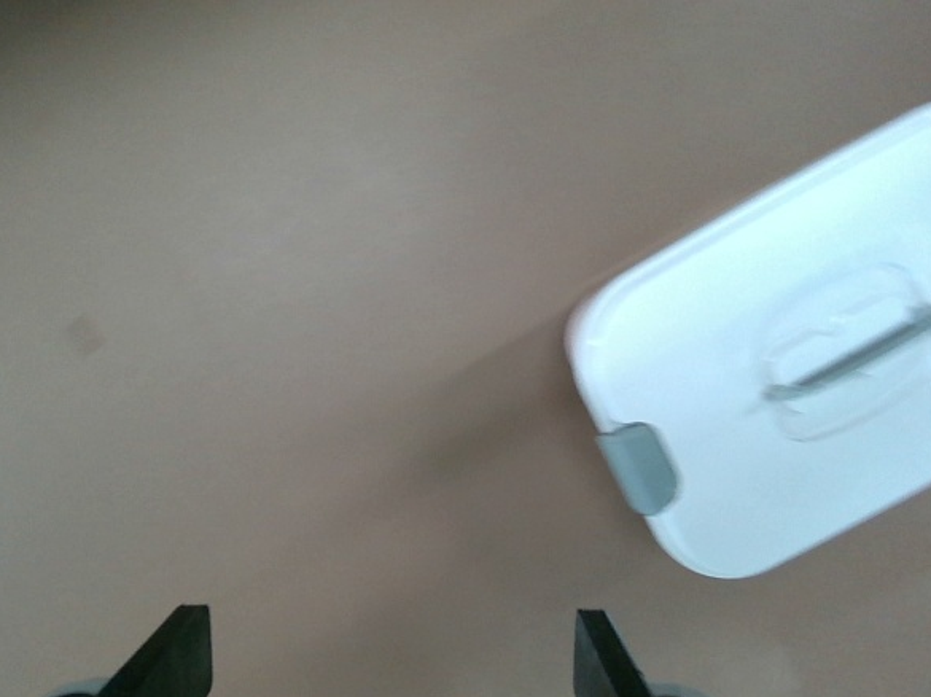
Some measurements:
How far should the end effector advance along its axis to be level with the grey side clip at (637, 468)?
A) 24.8 centimeters
B) 11.8 centimeters
C) 5.6 centimeters
A
Lateral offset direction of the grey side clip at (637, 468) relative to the TCP: left or right?
A) left
B) right
B
